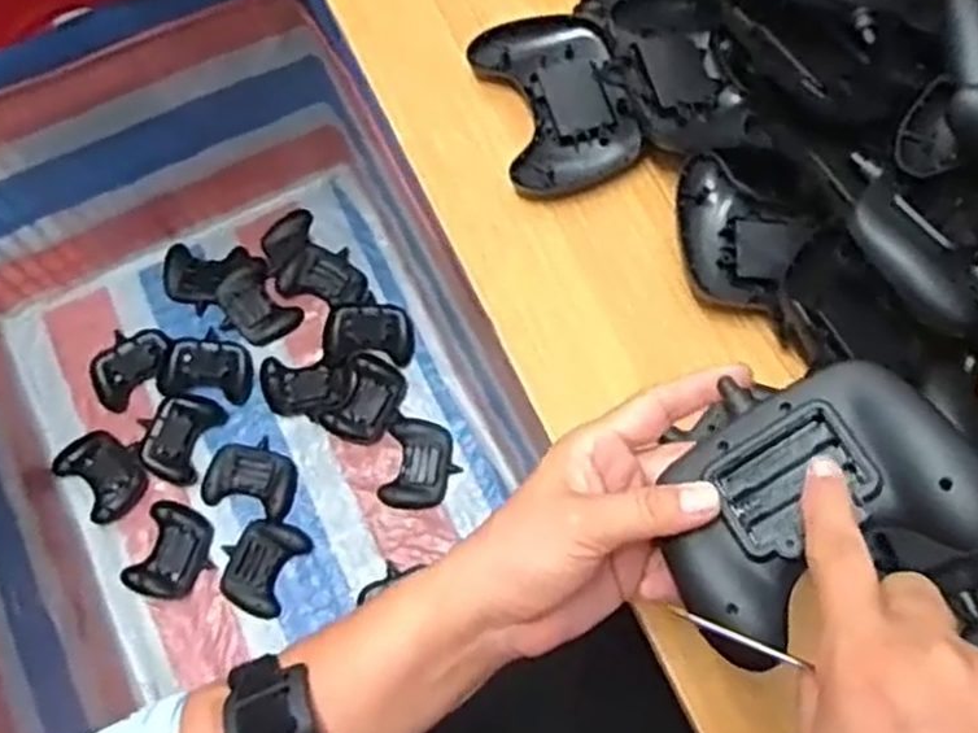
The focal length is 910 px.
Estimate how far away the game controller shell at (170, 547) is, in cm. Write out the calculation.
Edge pixels: (192, 508), (151, 598)
True size ≈ 13.0 cm
Size in pixels = √((192 - 151)² + (598 - 508)²) = 99 px
Distance from the camera = focal length · true size / size in pixels = 910 · 13.0 / 99 = 119.5 cm
